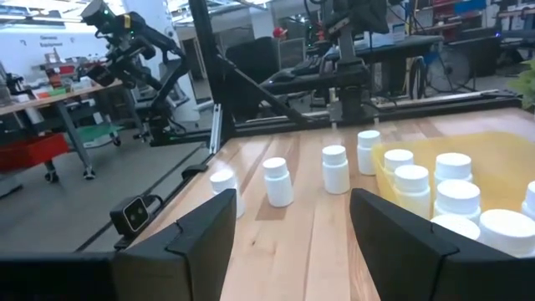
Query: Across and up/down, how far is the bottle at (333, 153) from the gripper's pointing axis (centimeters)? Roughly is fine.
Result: Move 9cm to the right and 9cm down.
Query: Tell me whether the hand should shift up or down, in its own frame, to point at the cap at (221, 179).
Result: For pointing at the cap at (221, 179), the required vertical shift in the tool frame is down.
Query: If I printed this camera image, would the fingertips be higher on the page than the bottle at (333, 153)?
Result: No.
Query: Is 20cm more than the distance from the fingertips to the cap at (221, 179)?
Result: No.
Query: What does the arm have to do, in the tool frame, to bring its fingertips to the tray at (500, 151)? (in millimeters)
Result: Go 317mm to the right, 78mm down and 262mm forward.
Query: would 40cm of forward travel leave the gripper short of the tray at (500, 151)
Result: No.
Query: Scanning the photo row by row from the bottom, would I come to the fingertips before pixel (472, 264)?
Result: No.
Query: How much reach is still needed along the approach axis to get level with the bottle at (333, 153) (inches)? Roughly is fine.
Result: Roughly 11in.
